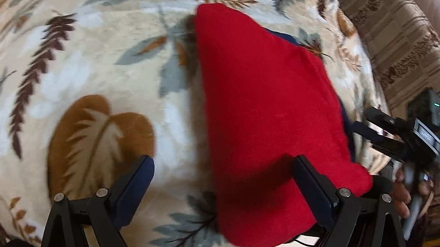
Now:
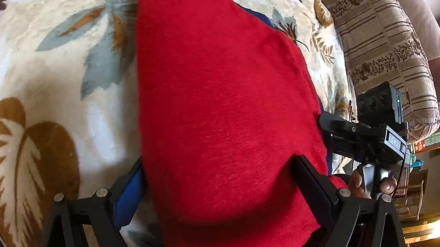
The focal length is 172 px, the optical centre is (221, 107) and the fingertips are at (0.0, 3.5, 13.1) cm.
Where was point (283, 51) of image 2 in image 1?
[305, 64]
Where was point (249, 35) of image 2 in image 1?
[278, 53]
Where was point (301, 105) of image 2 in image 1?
[327, 109]
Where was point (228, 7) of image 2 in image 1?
[261, 34]
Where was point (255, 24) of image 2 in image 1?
[281, 45]
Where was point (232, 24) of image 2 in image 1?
[265, 46]
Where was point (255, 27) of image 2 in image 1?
[282, 47]
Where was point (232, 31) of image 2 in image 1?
[266, 51]
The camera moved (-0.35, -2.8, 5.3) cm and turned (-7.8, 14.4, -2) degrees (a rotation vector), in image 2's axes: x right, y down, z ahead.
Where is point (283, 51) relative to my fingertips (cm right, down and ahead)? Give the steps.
Match in image 1: (305, 64)
Lens distortion: too large to triangulate
Depth: about 15.9 cm
Right of the camera: about 6.2 cm
Down from the camera: about -5.8 cm
Offset = (right, down, depth) - fingertips = (6.2, -5.8, 15.9) - (0.0, 3.5, 13.1) = (6.2, -9.3, 2.8) cm
Between the fingers? no
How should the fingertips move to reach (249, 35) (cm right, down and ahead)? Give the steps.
Match in image 1: (278, 53)
Lens distortion: too large to triangulate
Depth: about 13.8 cm
Right of the camera: about 2.4 cm
Down from the camera: about -6.2 cm
Offset = (right, down, depth) - fingertips = (2.4, -6.2, 13.8) - (0.0, 3.5, 13.1) = (2.4, -9.7, 0.7) cm
Between the fingers? no
